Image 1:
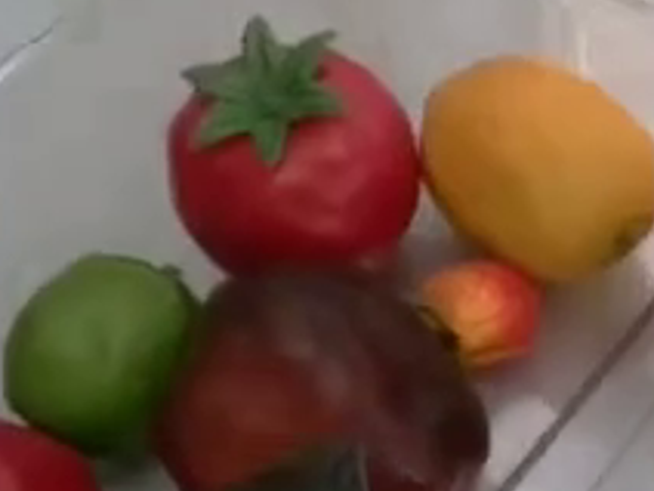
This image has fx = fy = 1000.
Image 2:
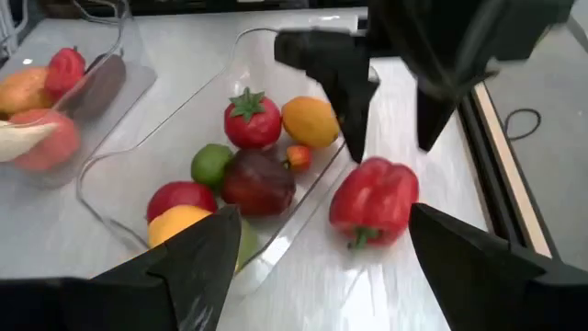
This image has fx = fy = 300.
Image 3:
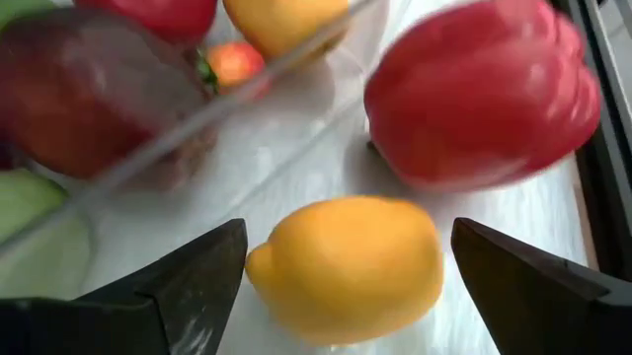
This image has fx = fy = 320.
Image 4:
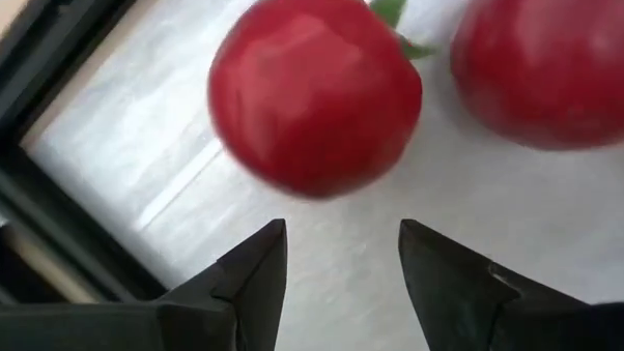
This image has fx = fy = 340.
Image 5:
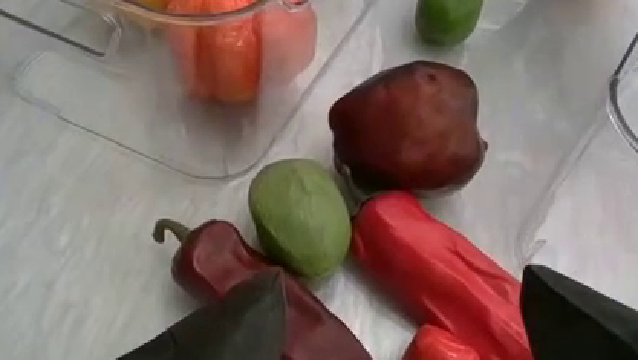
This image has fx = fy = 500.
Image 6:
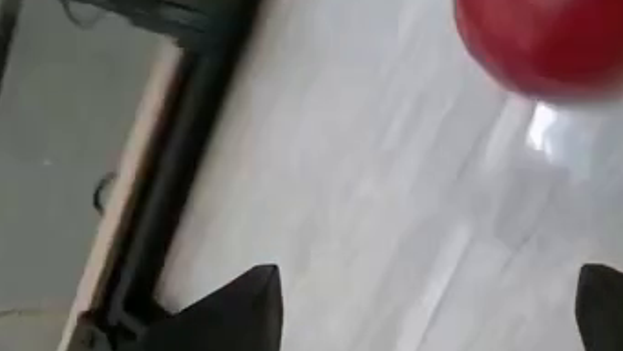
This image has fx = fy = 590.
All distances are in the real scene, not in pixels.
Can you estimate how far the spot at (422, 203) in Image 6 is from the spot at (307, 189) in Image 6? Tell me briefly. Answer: It comes to 56 millimeters.
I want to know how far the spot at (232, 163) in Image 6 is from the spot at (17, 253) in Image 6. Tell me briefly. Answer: It comes to 1651 millimeters.
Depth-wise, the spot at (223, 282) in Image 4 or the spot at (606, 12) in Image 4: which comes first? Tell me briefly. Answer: Pretty sure it's the spot at (223, 282) in Image 4.
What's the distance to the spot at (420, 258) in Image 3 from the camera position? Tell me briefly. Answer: The spot at (420, 258) in Image 3 sits about 100 millimeters away.
